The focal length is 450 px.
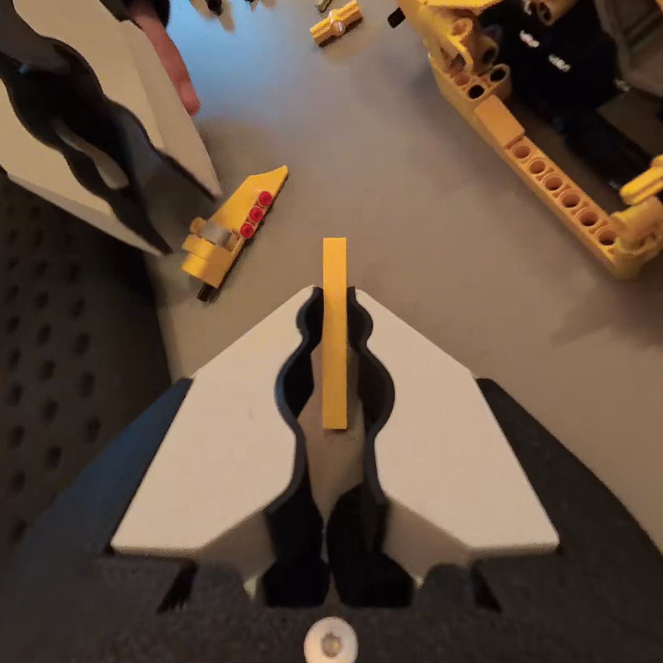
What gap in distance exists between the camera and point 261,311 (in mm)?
184

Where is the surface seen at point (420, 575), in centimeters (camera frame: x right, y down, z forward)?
(1.5, 3.9, 7.1)

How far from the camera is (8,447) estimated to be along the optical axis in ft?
0.670

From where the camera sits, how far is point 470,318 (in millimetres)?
141

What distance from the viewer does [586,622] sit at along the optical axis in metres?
0.054

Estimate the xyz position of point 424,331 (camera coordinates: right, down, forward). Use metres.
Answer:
(0.031, 0.000, 0.147)

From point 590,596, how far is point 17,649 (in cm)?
7.1

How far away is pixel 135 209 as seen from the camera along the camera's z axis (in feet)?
0.601

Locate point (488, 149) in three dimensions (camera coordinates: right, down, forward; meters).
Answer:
(0.055, -0.063, 0.156)

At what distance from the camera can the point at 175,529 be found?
0.216 feet

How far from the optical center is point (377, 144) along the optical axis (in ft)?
0.595

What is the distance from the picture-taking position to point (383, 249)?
16.4 cm

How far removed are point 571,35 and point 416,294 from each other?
0.084m

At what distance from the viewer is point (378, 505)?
2.74 inches
